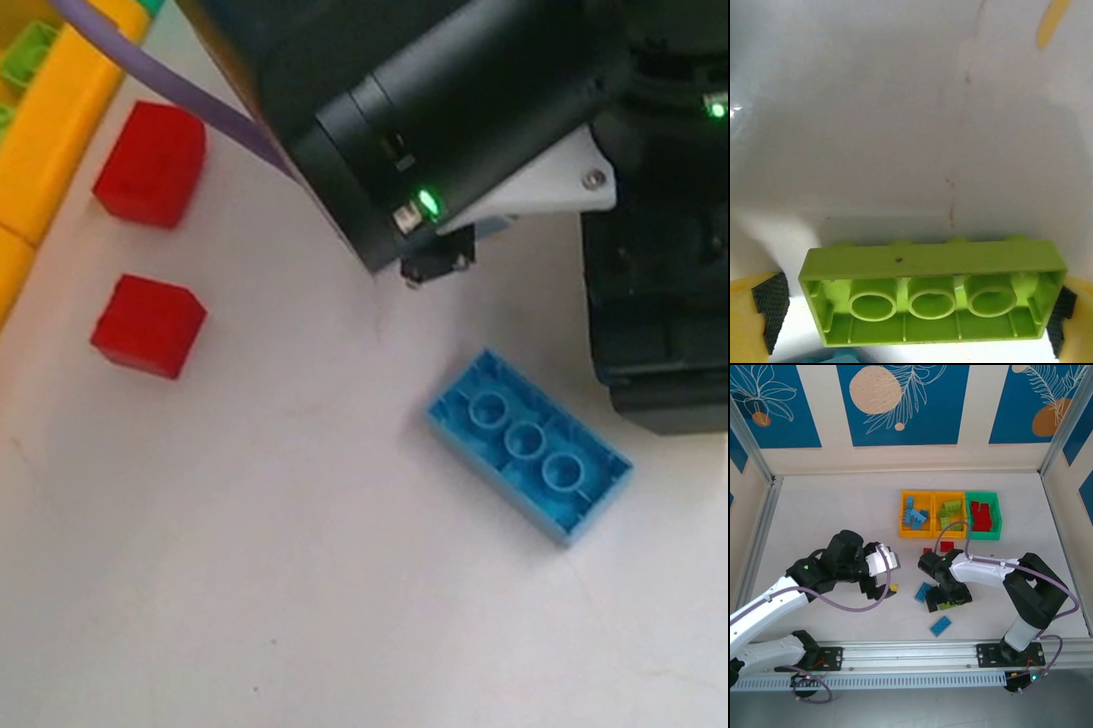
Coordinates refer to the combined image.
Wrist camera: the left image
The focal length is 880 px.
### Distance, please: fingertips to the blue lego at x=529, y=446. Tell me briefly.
I'd put it at 0.207 m.

